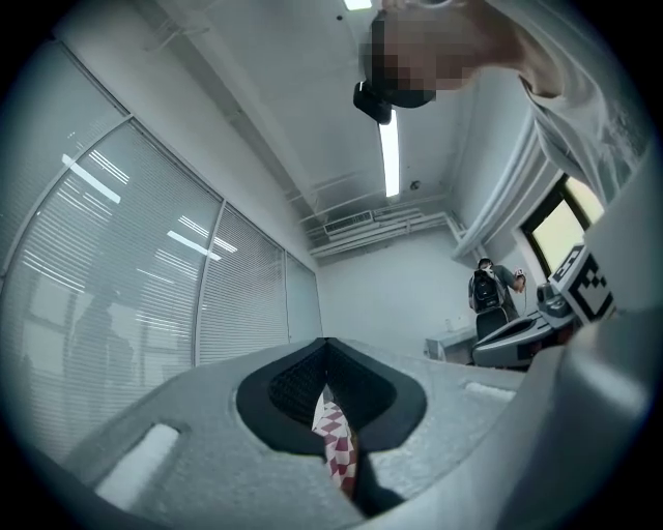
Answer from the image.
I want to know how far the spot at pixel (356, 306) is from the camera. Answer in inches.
113.7 inches, roughly.

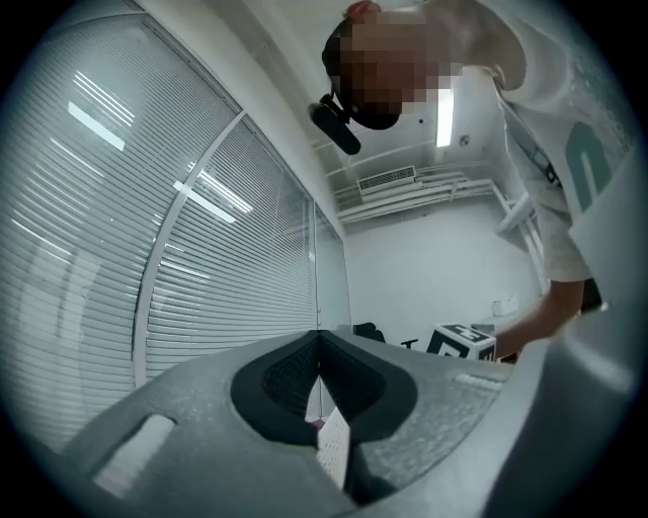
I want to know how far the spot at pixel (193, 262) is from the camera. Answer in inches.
17.5 inches, roughly.

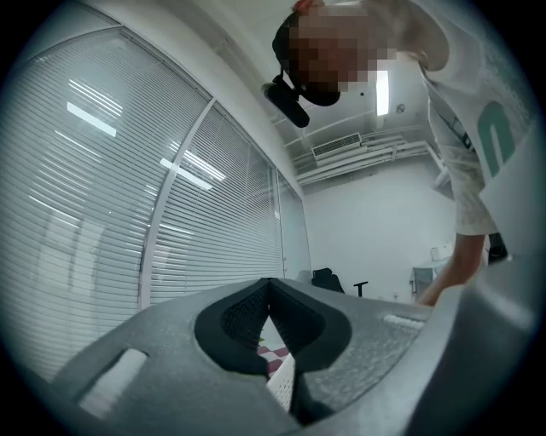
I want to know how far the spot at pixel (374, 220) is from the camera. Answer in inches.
77.5 inches, roughly.

